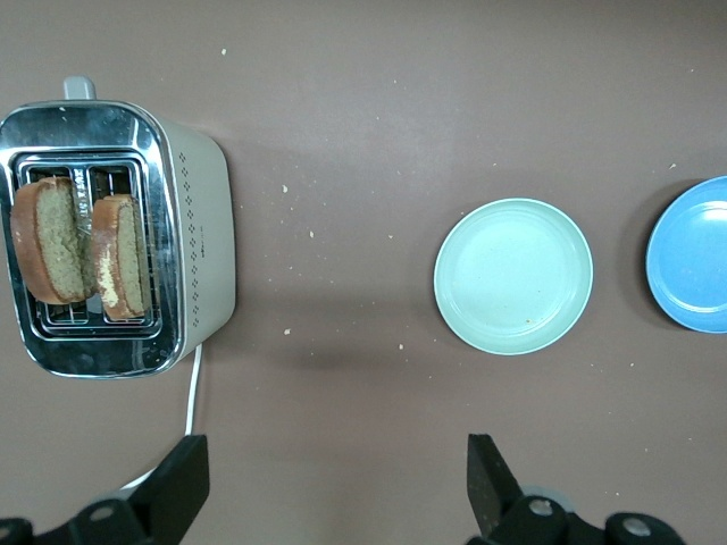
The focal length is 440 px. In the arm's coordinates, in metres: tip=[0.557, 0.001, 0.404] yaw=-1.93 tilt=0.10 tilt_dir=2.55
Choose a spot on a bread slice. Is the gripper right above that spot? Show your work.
Bread slice: at (51, 250)
Going straight down, the gripper lands at: (366, 267)
Gap right in the picture ≈ -0.244 m
Gap up in the picture ≈ 0.053 m
Picture right, in the arm's axes = (cos(yaw), sin(yaw)) = (cos(-1.93), sin(-1.93)) = (-0.352, -0.936)
Picture up, in the arm's axes = (-sin(yaw), cos(yaw)) = (0.936, -0.352)
Move = gap right · picture right + gap up · picture up = -0.244 · (-0.352, -0.936) + 0.053 · (0.936, -0.352) = (0.135, 0.210) m
New position = tip + move = (0.557, 0.001) + (0.135, 0.210) = (0.692, 0.211) m
Distance to move = √(0.135² + 0.210²) = 0.250 m
Lined up (within 0.02 m)? 0.250 ≥ 0.02, so no
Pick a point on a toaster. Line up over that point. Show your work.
Toaster: at (115, 148)
Going straight down, the gripper lands at: (366, 267)
Gap right in the picture ≈ -0.204 m
Gap up in the picture ≈ 0.135 m
Picture right, in the arm's axes = (cos(yaw), sin(yaw)) = (cos(-1.93), sin(-1.93)) = (-0.352, -0.936)
Picture up, in the arm's axes = (-sin(yaw), cos(yaw)) = (0.936, -0.352)
Move = gap right · picture right + gap up · picture up = -0.204 · (-0.352, -0.936) + 0.135 · (0.936, -0.352) = (0.198, 0.143) m
New position = tip + move = (0.557, 0.001) + (0.198, 0.143) = (0.755, 0.144) m
Distance to move = √(0.198² + 0.143²) = 0.244 m
Already lined up (within 0.02 m)? 0.244 ≥ 0.02, so no
